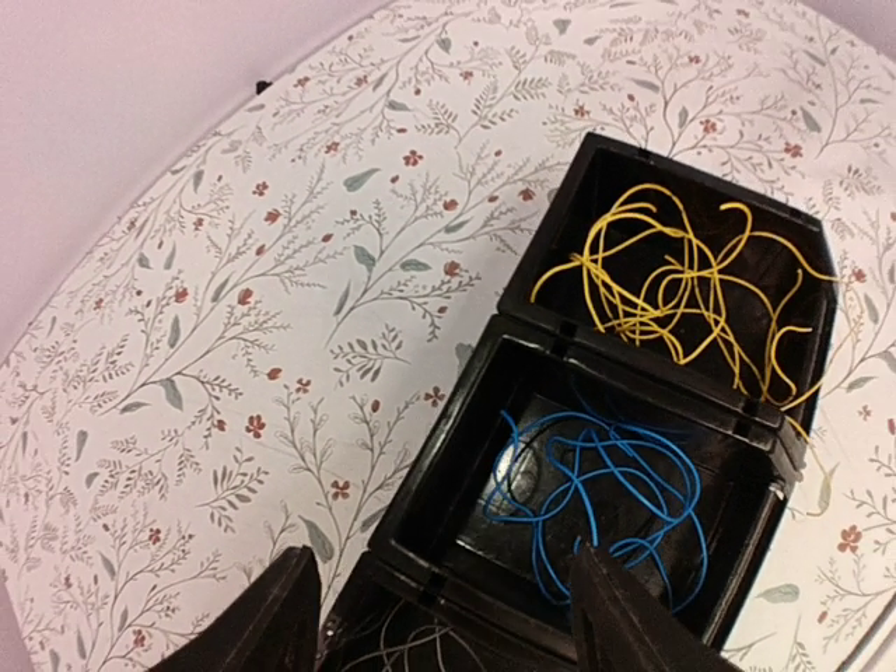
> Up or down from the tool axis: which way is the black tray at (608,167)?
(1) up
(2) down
1
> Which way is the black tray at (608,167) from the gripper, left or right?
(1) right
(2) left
1
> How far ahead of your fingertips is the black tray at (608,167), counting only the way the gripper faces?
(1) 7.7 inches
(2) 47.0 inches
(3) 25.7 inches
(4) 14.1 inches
1
